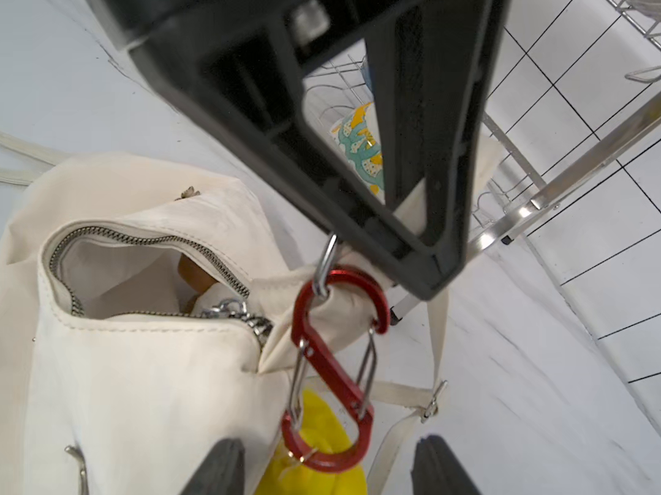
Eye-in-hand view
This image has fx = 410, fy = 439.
Relative to the end effector, the cream strap at [33, 151] falls on the left.
For the fingertips to be even with the cream strap at [33, 151], the arm must advance 291 mm.
